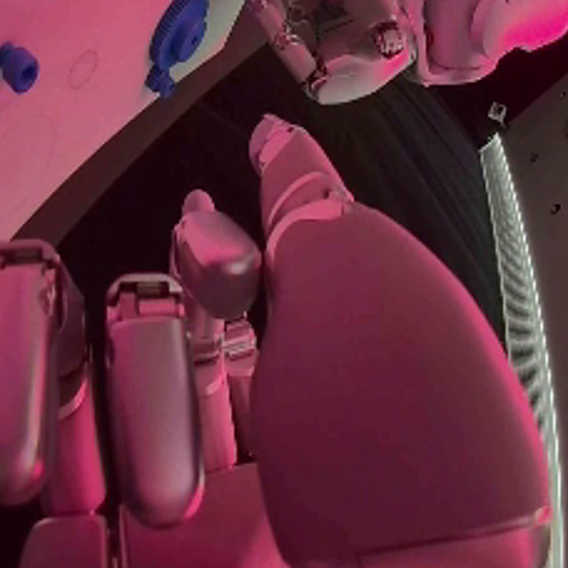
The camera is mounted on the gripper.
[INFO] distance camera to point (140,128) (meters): 0.337
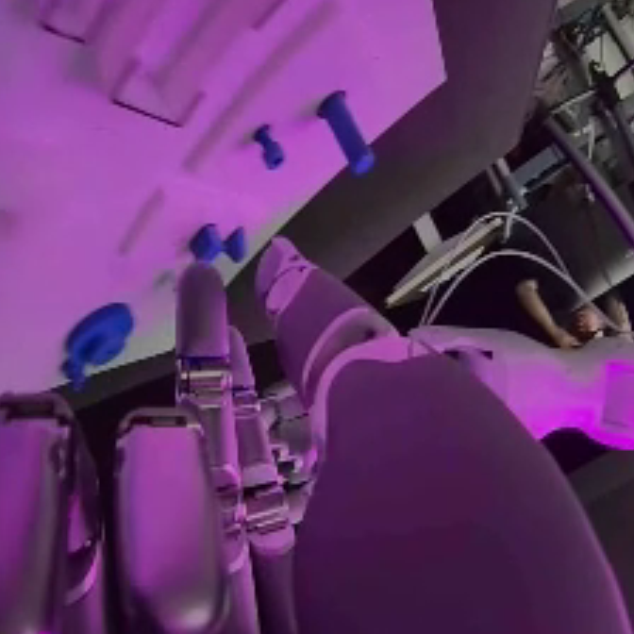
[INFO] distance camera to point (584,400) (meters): 0.377
